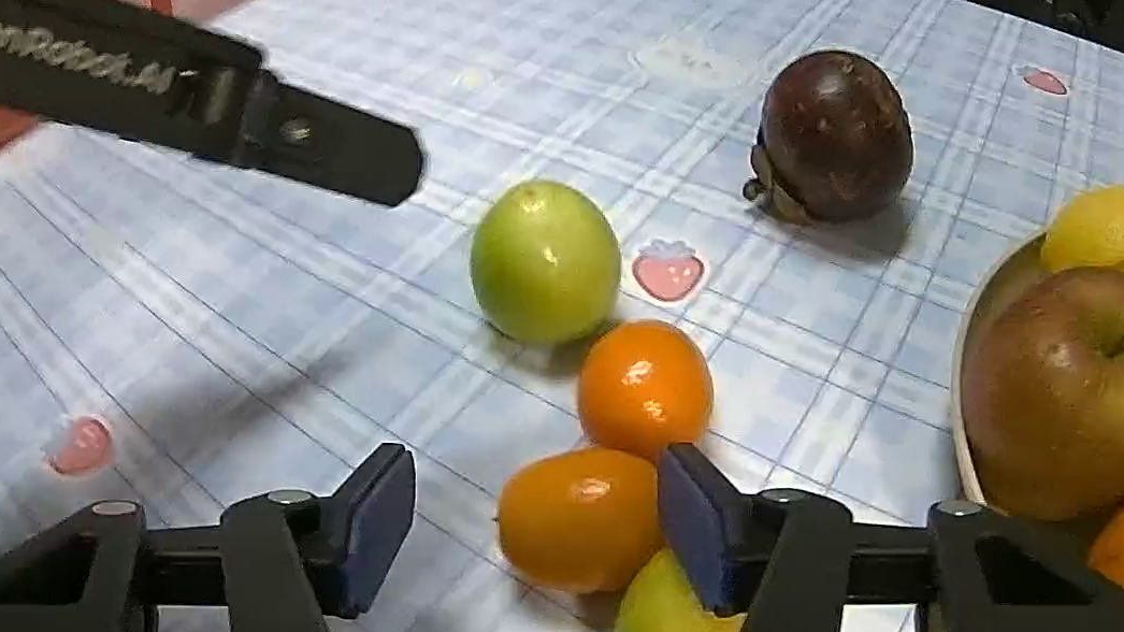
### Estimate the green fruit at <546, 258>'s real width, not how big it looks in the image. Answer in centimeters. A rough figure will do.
4

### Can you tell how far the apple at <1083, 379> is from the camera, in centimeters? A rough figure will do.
15

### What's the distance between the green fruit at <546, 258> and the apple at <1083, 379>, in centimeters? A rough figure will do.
15

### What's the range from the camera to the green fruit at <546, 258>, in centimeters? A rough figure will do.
23

